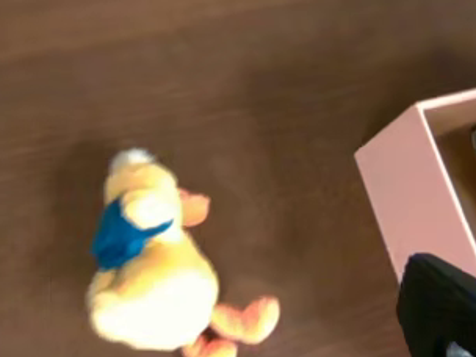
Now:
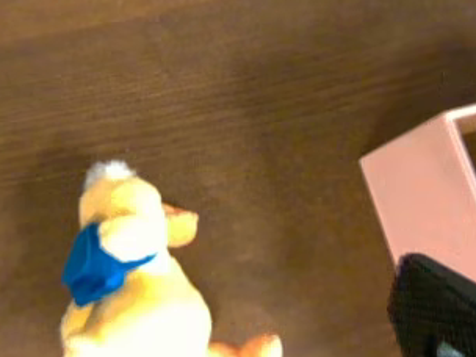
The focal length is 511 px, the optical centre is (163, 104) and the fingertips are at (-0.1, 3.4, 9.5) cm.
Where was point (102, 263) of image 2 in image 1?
[124, 233]
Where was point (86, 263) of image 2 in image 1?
[111, 234]
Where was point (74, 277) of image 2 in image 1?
[100, 247]
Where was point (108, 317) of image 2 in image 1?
[130, 276]
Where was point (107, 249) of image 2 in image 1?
[129, 217]
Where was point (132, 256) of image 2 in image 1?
[151, 222]
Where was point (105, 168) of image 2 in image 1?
[128, 155]
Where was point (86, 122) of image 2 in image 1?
[112, 120]
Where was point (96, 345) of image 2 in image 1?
[119, 298]
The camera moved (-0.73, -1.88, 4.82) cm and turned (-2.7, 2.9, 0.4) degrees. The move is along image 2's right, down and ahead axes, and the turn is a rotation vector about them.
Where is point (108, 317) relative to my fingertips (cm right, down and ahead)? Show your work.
Same point in image 1: (130, 276)
Lens distortion: small
With the camera's turn undone = (130, 276) rotated by (2.7, -2.9, -0.4) degrees = (106, 251)
Shift in y = 251 - 317 = -66 px
Pixels from centre = 251 - 104 = 147 px
Depth = (focal length * move down - pixels from centre * move ahead) / shift = (511 * (-1.88) - 147 * 4.82) / (-66) = (-960.68 - 708.54) / (-66) = -1669.22 / (-66) = 25.3 cm
Right of the camera = (x - centre x) * depth / focal length = (108 - 163) * 25.3 / 511 = -2.7 cm
Down from the camera = (y - centre y) * depth / focal length = (317 - 104) * 25.3 / 511 = 10.5 cm
Offset = (right, down, depth) - fingertips = (-2.7, 10.5, 25.3) - (-0.1, 3.4, 9.5) = (-2.6, 7.1, 15.8) cm
Between the fingers? no
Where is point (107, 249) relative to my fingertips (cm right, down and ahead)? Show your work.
Same point in image 1: (129, 217)
Lens distortion: small
With the camera's turn undone = (129, 217) rotated by (2.7, -2.9, -0.4) degrees = (104, 193)
Shift in y = 193 - 249 = -56 px
Pixels from centre = 193 - 104 = 89 px
Depth = (focal length * move down - pixels from centre * move ahead) / shift = (511 * (-1.88) - 89 * 4.82) / (-56) = (-960.68 - 428.98) / (-56) = -1389.66 / (-56) = 24.8 cm
Right of the camera = (x - centre x) * depth / focal length = (107 - 163) * 24.8 / 511 = -2.7 cm
Down from the camera = (y - centre y) * depth / focal length = (249 - 104) * 24.8 / 511 = 7.0 cm
Offset = (right, down, depth) - fingertips = (-2.7, 7.0, 24.8) - (-0.1, 3.4, 9.5) = (-2.6, 3.6, 15.3) cm
Between the fingers? no
